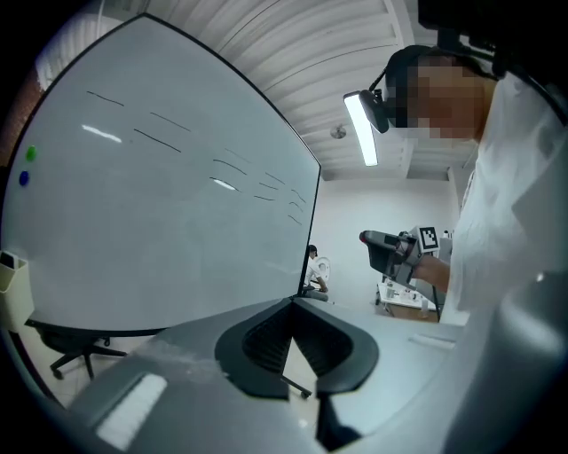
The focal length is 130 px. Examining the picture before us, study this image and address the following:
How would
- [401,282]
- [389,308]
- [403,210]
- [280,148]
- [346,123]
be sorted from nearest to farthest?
1. [401,282]
2. [280,148]
3. [389,308]
4. [346,123]
5. [403,210]

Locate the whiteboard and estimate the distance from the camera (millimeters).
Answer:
(161, 205), 246 millimeters

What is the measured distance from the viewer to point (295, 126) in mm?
1816

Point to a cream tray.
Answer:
(9, 285)

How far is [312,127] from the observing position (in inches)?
69.53

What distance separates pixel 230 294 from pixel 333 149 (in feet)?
8.534

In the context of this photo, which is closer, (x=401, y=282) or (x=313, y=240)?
(x=401, y=282)

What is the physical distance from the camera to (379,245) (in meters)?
0.276

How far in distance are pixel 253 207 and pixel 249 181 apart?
0.092 metres

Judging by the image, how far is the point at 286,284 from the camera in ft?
2.209

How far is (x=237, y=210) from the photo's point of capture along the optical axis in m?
0.420

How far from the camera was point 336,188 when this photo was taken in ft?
8.816

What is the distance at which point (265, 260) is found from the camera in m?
0.541

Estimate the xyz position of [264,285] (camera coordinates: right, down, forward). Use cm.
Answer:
(-9.2, 25.0, 54.3)

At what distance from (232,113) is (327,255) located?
2.524 m

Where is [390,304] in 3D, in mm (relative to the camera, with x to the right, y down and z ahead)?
(984, 719, 957)

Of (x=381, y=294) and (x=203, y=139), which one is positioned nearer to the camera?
(x=203, y=139)

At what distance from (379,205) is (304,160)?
2.192 metres

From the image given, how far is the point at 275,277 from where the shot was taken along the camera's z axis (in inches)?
23.52
